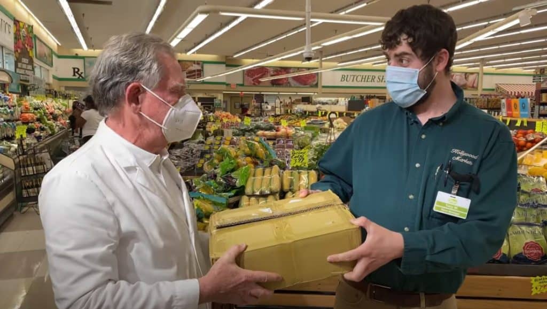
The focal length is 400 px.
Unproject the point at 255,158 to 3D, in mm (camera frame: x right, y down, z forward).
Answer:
(-193, 43, 4324)

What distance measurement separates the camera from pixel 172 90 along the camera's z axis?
4.91 feet

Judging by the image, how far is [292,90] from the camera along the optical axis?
23.8 meters

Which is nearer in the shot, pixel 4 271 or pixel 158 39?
pixel 158 39

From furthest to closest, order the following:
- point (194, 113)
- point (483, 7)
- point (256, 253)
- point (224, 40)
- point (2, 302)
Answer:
point (224, 40)
point (483, 7)
point (2, 302)
point (194, 113)
point (256, 253)

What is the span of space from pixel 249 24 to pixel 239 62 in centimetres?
901

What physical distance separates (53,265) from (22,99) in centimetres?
984

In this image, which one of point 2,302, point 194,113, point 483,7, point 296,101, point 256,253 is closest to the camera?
point 256,253

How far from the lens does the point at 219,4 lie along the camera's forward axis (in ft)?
35.7

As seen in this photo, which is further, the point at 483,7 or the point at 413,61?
the point at 483,7

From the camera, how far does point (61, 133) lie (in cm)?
1105

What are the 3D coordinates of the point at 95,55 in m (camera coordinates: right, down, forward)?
(-9.28, -5.13, 20.92)

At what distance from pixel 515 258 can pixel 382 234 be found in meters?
1.85

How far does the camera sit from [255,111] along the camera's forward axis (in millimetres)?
20875

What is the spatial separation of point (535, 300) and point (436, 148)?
5.90 ft

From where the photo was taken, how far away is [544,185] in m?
3.23

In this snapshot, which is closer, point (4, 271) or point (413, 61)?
point (413, 61)

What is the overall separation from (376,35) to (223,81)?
32.9ft

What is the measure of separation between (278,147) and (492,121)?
3328 mm

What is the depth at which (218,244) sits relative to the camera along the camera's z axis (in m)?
1.35

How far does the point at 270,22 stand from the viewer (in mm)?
13391

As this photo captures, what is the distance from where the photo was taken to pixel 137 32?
146 centimetres

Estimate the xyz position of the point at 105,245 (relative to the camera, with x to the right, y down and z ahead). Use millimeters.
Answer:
(-505, 274, 1208)
